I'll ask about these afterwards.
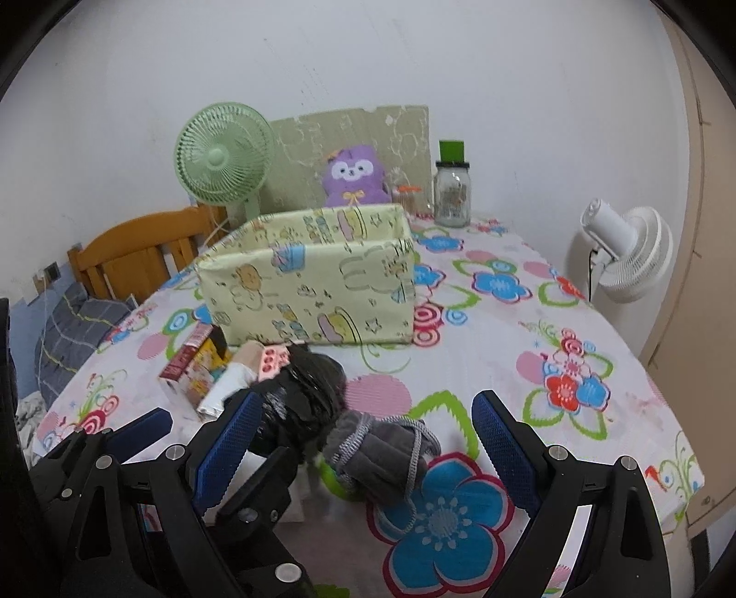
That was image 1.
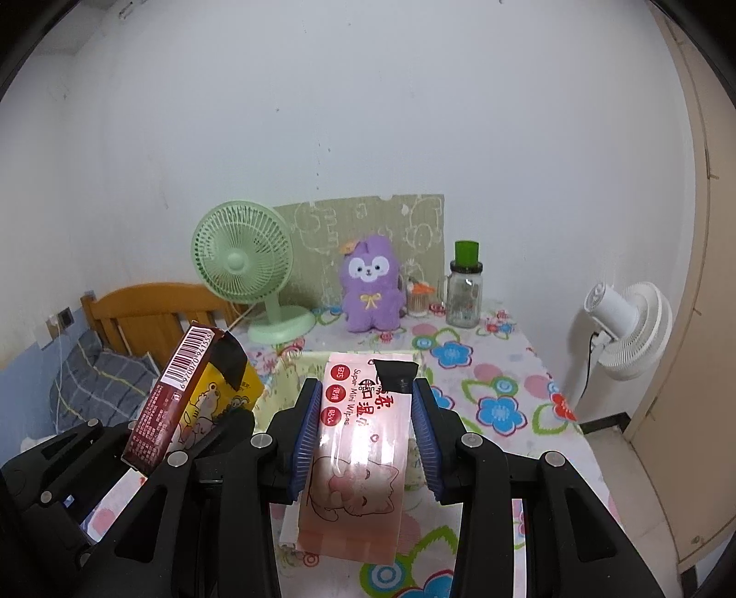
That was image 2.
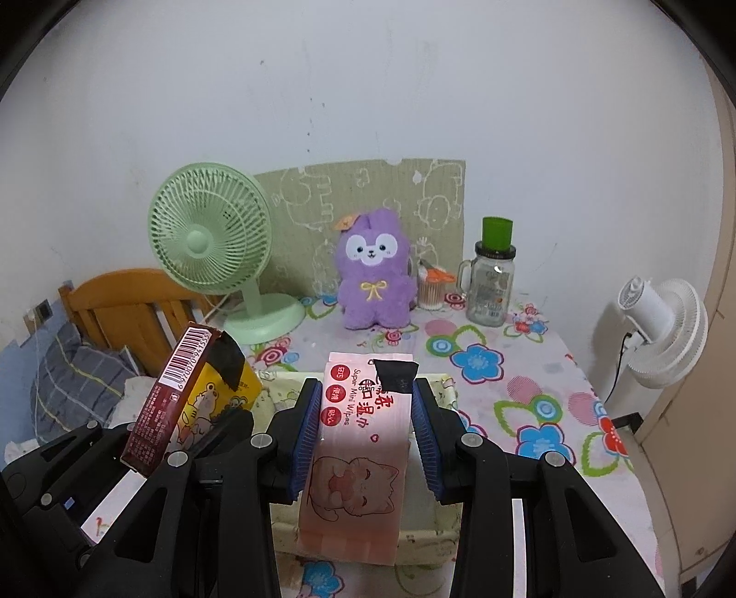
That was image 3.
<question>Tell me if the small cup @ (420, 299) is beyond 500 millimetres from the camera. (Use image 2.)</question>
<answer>yes</answer>
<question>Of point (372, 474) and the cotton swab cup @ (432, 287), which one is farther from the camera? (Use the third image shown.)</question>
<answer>the cotton swab cup @ (432, 287)</answer>
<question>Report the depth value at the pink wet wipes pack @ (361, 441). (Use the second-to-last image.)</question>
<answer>103 millimetres</answer>
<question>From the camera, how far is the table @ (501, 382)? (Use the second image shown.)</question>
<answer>434 millimetres</answer>
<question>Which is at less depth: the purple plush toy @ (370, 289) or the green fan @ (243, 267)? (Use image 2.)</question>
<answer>the green fan</answer>
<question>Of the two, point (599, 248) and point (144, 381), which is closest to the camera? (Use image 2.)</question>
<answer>point (599, 248)</answer>
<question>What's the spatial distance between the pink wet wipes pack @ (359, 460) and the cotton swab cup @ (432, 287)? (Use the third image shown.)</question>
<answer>446 millimetres</answer>
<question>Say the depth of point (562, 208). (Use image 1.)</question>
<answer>622 millimetres</answer>
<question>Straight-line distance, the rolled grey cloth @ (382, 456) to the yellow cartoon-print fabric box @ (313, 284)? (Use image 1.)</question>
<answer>141 millimetres</answer>
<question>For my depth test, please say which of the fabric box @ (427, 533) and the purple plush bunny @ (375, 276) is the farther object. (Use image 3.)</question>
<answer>the purple plush bunny</answer>
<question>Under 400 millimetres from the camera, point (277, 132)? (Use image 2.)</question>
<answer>no</answer>
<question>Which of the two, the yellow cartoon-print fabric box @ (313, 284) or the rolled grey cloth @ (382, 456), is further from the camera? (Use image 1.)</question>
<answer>the yellow cartoon-print fabric box</answer>
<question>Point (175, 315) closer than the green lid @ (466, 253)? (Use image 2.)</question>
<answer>no</answer>
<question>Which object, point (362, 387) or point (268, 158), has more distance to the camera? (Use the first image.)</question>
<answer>point (268, 158)</answer>
